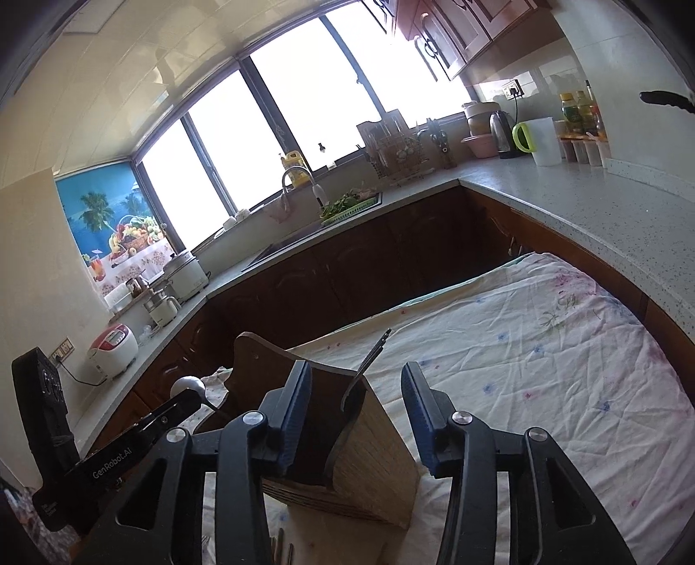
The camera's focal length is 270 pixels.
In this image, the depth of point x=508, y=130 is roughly 82.6 centimeters.
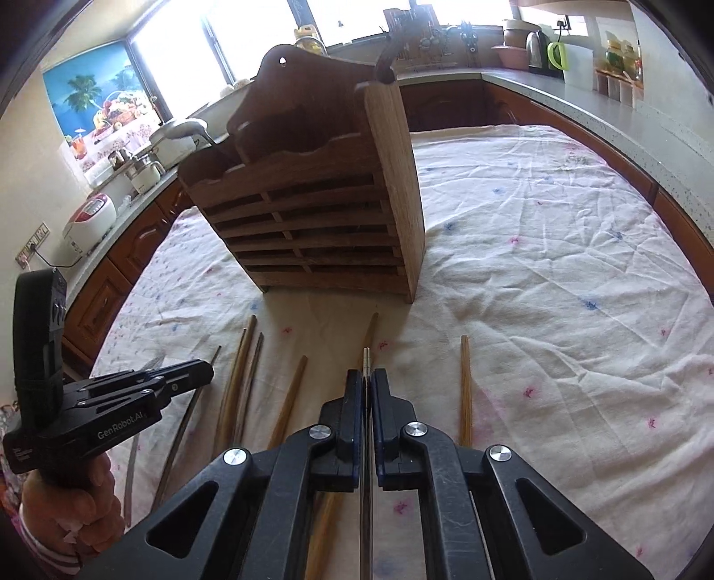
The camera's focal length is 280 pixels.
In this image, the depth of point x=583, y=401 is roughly 10.8 centimeters.
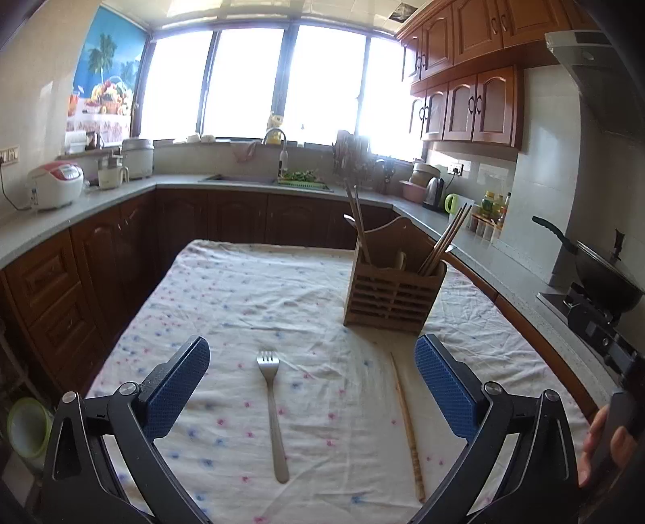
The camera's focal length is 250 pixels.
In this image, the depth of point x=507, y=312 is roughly 49.6 centimeters.
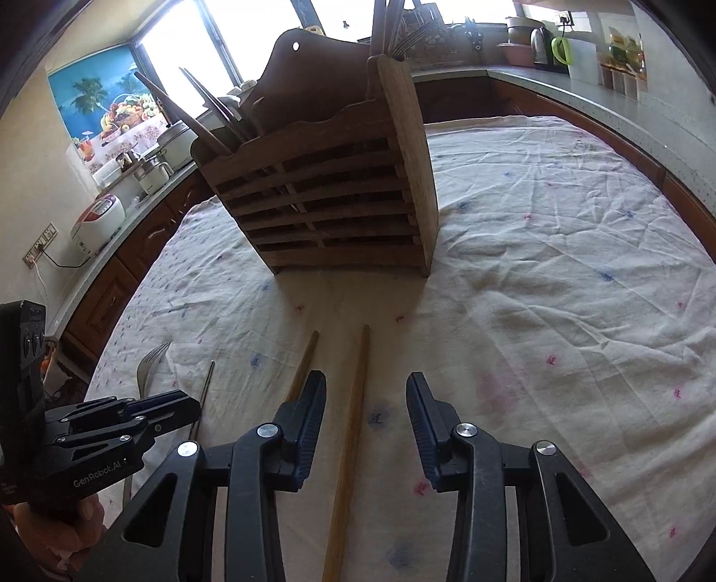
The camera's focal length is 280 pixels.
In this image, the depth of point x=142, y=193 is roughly 112.2 centimeters.
